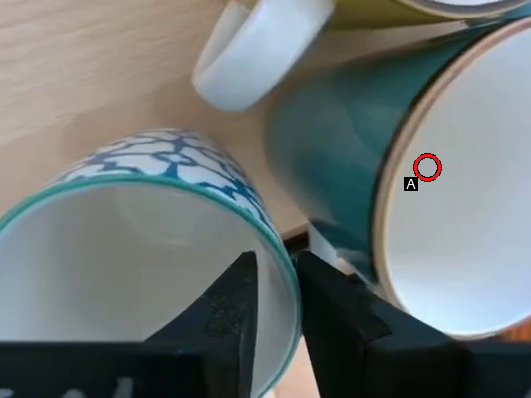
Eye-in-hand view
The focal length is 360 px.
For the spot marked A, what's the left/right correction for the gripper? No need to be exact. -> right: 4 cm
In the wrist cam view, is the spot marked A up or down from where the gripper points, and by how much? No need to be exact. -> up: 3 cm
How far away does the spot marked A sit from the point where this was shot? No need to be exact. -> 9 cm
